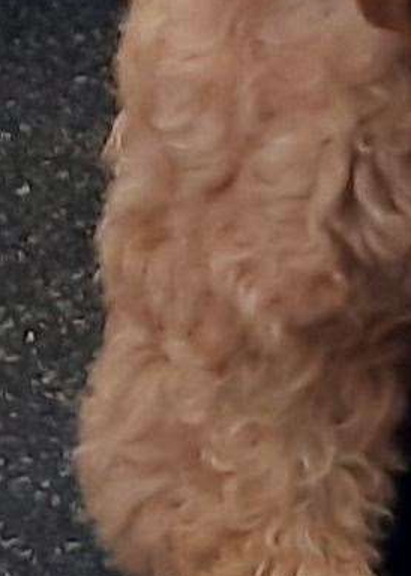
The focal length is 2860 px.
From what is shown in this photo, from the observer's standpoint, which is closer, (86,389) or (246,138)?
(246,138)

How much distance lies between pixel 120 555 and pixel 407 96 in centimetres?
50

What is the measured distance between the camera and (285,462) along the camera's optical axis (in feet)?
6.28

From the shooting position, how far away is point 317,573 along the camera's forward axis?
1.96m

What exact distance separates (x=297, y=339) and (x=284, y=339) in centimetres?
1

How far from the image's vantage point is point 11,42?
2.97 meters

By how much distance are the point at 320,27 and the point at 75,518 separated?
632mm

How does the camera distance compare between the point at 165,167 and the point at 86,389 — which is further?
the point at 86,389

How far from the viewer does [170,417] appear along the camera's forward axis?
6.55 feet

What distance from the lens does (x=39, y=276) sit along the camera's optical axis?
103 inches

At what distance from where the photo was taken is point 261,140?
1839mm

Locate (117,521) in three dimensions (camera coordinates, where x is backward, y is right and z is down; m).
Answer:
(-2.10, -0.06, 0.17)

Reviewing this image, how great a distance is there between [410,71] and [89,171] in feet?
3.29

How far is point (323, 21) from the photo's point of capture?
71.0 inches

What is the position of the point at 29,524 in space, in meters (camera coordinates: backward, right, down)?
(-2.30, -0.14, 0.19)

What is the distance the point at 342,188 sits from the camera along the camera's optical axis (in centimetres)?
181

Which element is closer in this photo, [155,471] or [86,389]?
[155,471]

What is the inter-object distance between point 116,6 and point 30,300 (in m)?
0.54

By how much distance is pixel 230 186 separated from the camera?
6.13ft

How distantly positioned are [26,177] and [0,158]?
0.15 ft

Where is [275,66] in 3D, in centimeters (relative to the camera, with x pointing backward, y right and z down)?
(-183, 4, -14)
